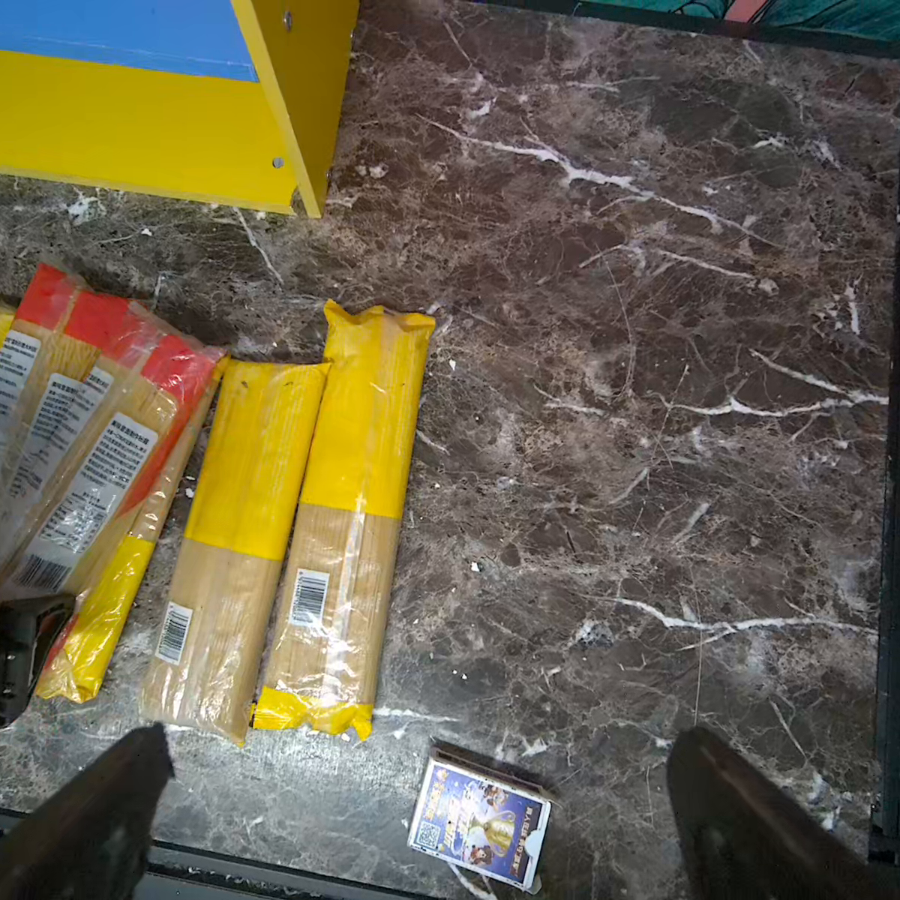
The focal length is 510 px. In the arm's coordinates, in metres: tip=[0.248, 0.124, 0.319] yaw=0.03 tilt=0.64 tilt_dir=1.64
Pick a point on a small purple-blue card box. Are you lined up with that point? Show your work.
Small purple-blue card box: at (481, 821)
Spot straight below the gripper: (427, 604)
Error right in the image: about 0.041 m
Error up in the image: about -0.140 m
Image right, in the arm's axes = (cos(yaw), sin(yaw)) = (cos(0.03), sin(0.03)) = (1.000, 0.030)
Image up, in the arm's axes = (-sin(yaw), cos(yaw)) = (-0.030, 1.000)
Move = error right * image right + error up * image up = 0.041 * (1.000, 0.030) + (-0.140) * (-0.030, 1.000) = (0.045, -0.139) m
Target = tip + move = (0.248, 0.124) + (0.045, -0.139) = (0.293, -0.015) m
Distance to move = sqrt(0.045^2 + (-0.139)^2) = 0.146 m
Lined up (within 0.02 m)? 0.146 >= 0.02, so no
